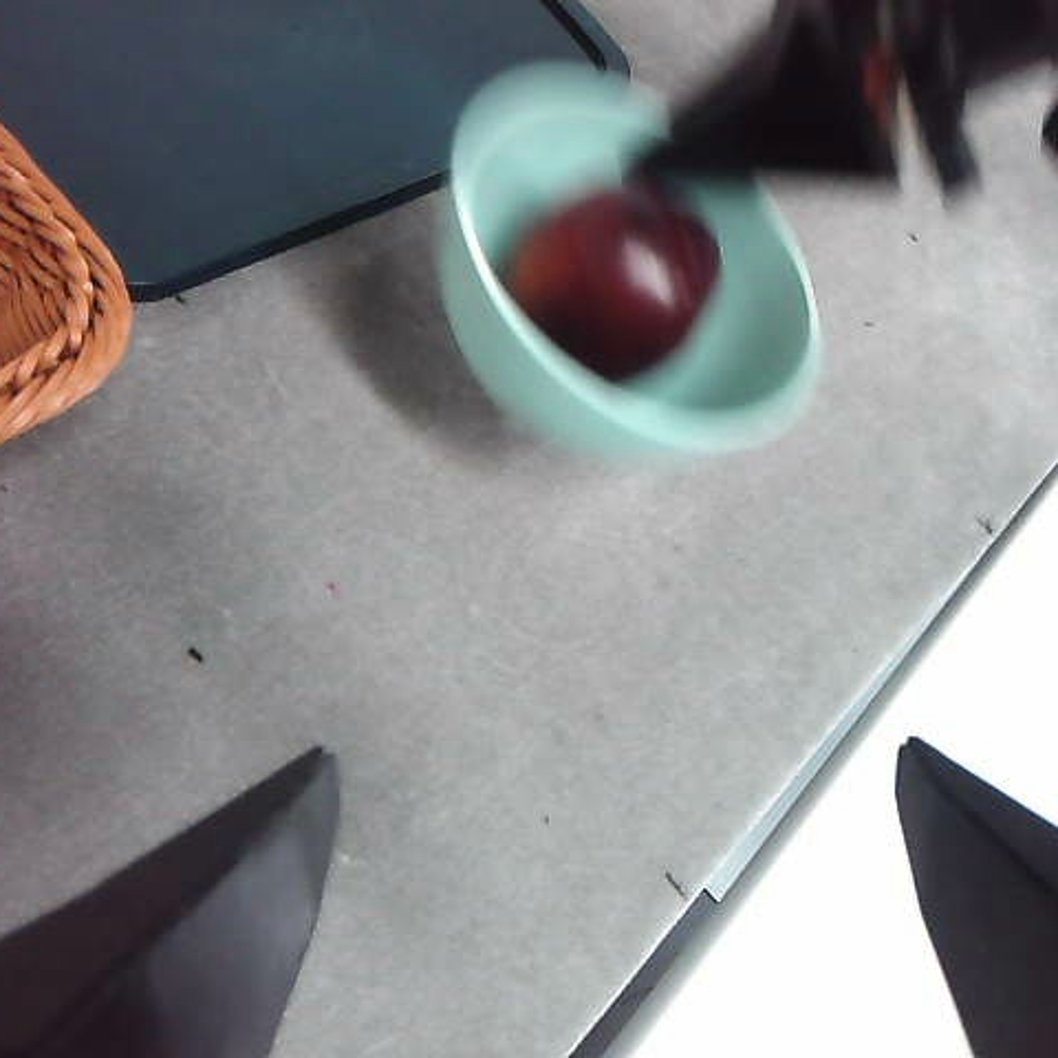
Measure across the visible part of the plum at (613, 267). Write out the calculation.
True size ≈ 5.6 cm
Endpoints: (556, 210), (684, 338)
Size in the image = sqrt((684 - 556)^2 + (338 - 210)^2) = 181 px
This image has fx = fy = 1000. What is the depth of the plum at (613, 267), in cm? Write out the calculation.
Depth = focal length * true size / size in the image = 1000 * 5.6 / 181 = 30.9 cm
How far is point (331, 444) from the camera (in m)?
0.33
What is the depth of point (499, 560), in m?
0.34
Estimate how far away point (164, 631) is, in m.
0.28
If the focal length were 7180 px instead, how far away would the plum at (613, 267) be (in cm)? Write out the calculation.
Depth = focal length * true size / size in the image = 7180 * 5.6 / 181 = 222.1 cm
